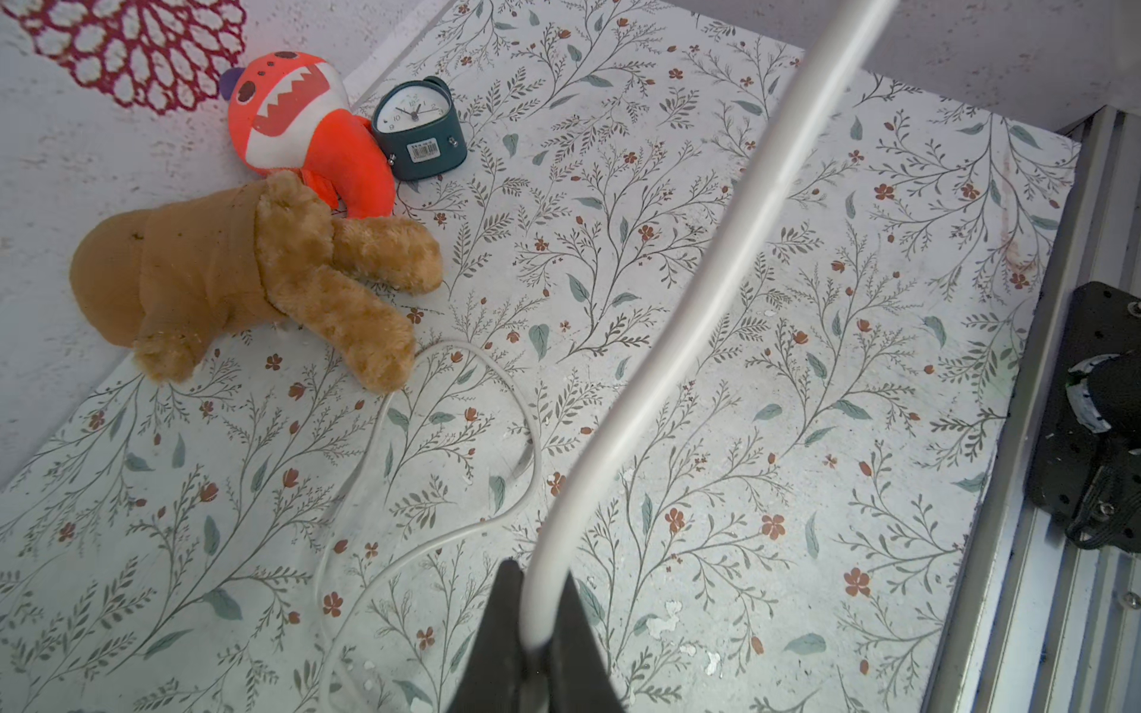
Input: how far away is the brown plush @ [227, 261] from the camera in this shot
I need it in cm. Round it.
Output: 30 cm.
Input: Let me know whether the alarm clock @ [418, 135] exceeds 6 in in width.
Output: No.
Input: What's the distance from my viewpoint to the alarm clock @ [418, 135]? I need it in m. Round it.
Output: 0.40 m.
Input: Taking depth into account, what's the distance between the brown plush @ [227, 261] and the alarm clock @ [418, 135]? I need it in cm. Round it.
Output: 20 cm.
